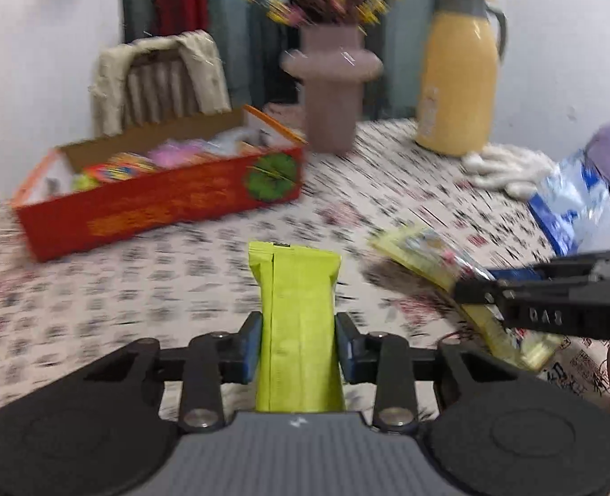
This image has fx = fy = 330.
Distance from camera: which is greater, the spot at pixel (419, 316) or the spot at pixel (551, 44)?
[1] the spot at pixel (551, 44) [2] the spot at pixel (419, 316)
[1] the spot at pixel (551, 44)
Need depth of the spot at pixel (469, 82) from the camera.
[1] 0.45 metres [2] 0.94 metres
[1] 0.45 metres
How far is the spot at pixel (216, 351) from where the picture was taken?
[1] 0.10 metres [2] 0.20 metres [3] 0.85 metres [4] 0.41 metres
[1] 0.10 metres
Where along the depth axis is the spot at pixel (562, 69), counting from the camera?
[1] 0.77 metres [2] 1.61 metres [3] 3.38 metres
[2] 1.61 metres
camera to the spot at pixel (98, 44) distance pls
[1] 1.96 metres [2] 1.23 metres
[2] 1.23 metres
